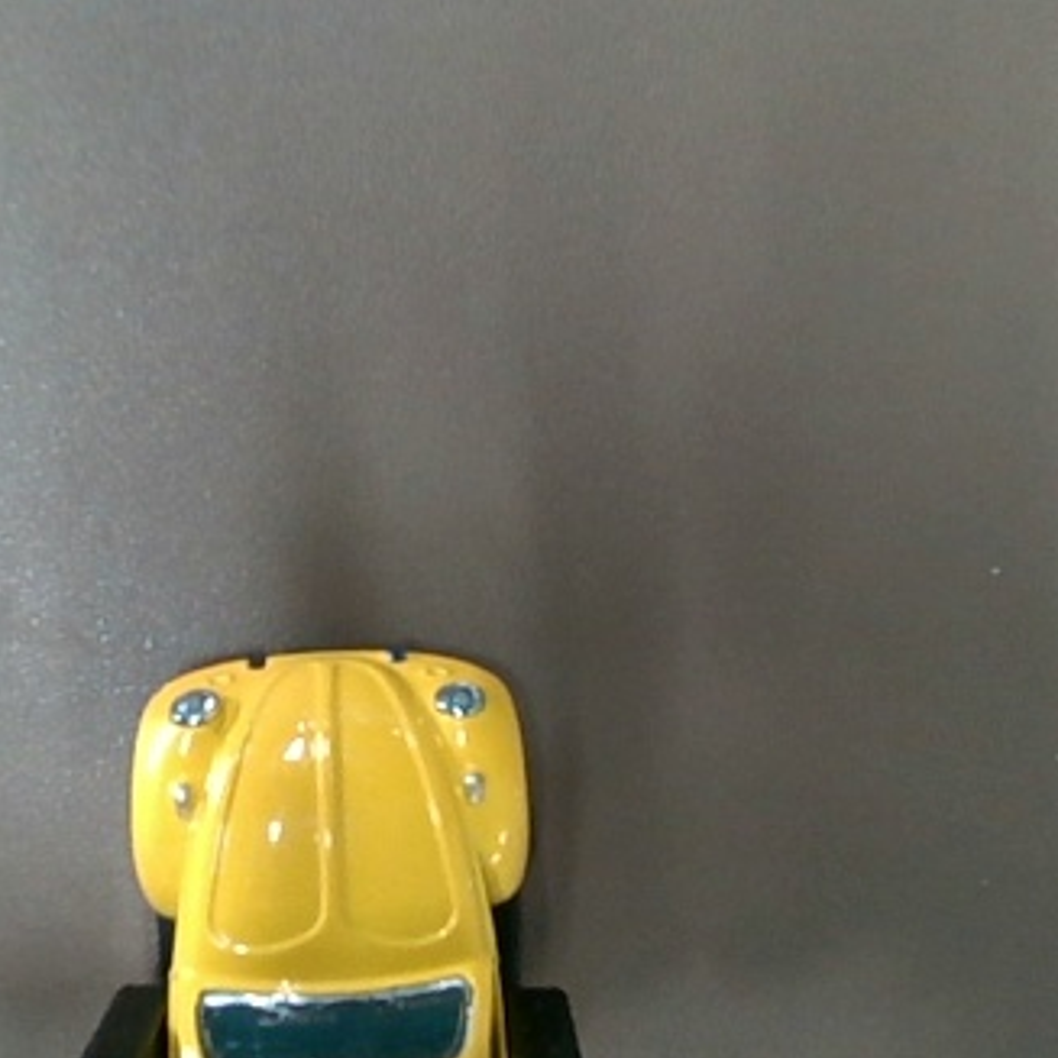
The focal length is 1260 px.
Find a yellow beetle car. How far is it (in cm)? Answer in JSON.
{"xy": [331, 800], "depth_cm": 14.1}
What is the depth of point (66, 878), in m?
0.16
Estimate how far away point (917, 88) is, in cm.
16.1
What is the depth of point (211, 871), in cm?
13.9
